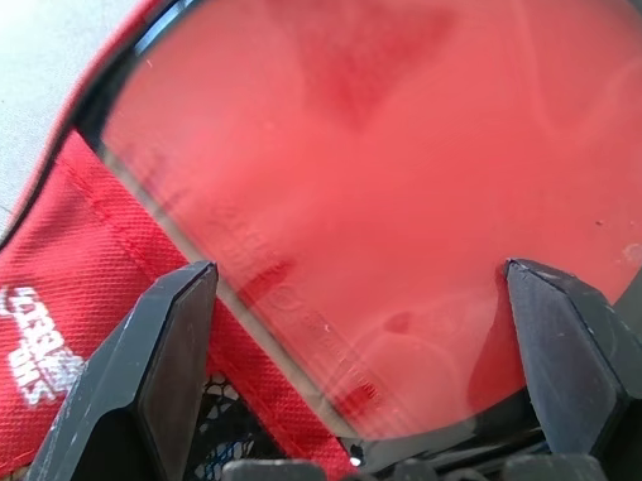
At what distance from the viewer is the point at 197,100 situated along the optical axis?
157 millimetres

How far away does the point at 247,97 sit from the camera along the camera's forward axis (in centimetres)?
15.6

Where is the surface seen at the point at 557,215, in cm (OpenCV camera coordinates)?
(6.5, -0.7, 13.6)

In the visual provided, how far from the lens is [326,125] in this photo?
5.95 inches

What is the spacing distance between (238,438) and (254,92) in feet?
0.33

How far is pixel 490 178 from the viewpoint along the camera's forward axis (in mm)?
142

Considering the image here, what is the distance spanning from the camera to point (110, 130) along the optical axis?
0.15 m

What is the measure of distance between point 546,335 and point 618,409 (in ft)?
0.09

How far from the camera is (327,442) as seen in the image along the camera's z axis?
12.0 cm

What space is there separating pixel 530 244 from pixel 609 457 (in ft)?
0.21

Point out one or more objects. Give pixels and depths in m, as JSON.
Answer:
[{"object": "paddle", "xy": [429, 174], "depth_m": 0.144}]

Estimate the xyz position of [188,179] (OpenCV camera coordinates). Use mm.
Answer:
(-40, -18, 150)

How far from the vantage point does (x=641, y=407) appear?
0.244 ft

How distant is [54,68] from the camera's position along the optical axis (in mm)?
171

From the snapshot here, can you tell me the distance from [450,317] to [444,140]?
5.2cm
